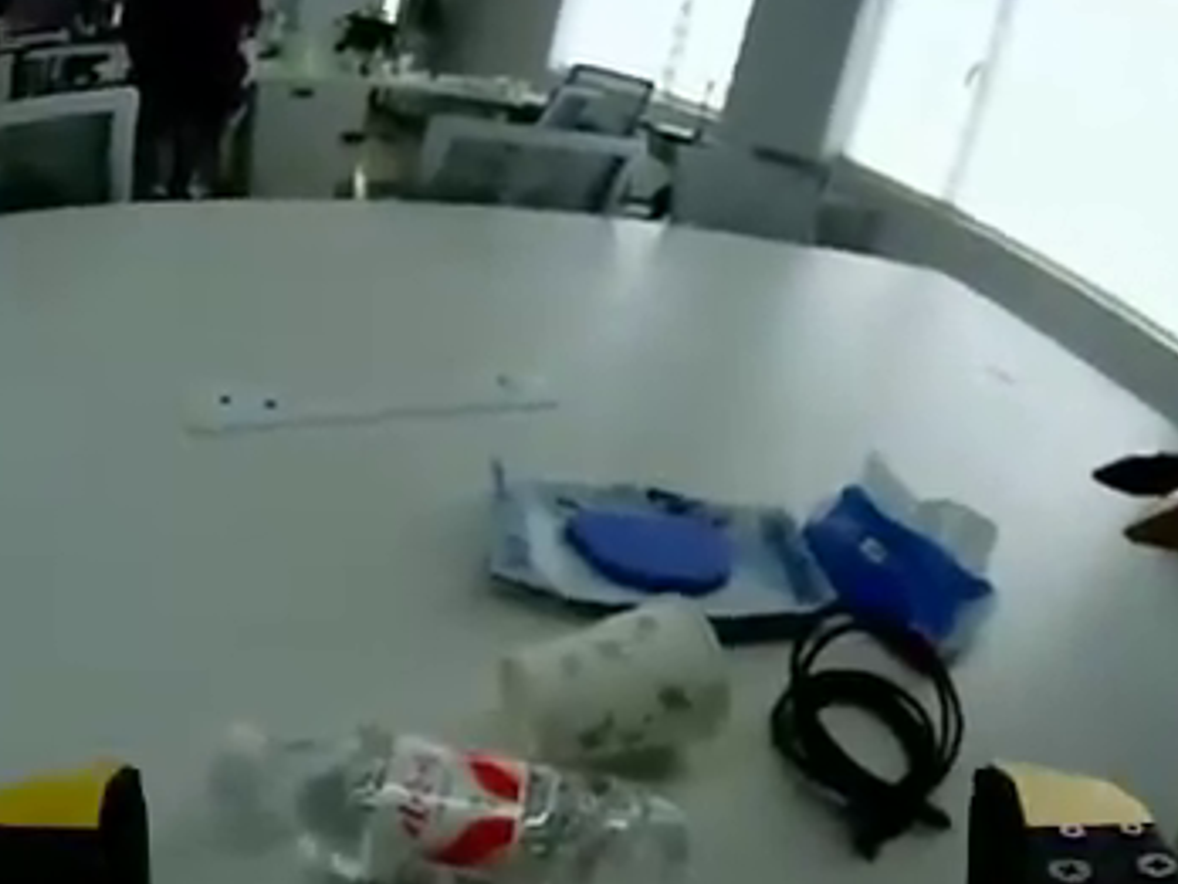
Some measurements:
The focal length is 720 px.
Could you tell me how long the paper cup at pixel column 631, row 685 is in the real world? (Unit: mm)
92 mm
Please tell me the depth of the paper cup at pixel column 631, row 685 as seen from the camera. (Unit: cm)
28.9 cm
